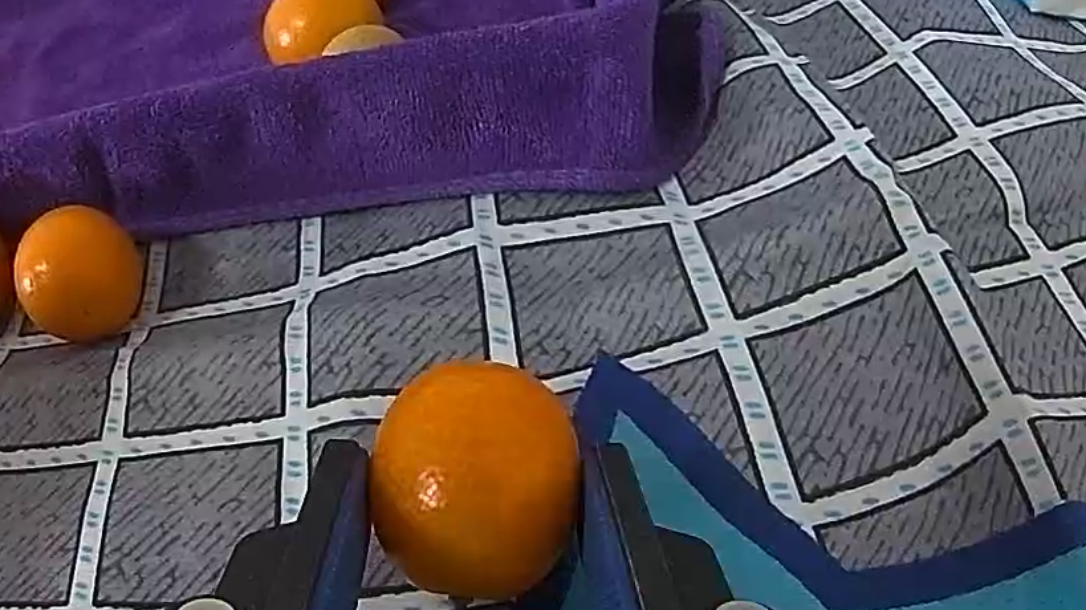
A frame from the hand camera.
the orange at <476, 447> aperture needed (cm): 3
the purple towel-lined tray at <145, 40> ↔ the orange at <476, 447> distance (cm): 23
measured depth of the purple towel-lined tray at <145, 40> (cm): 27
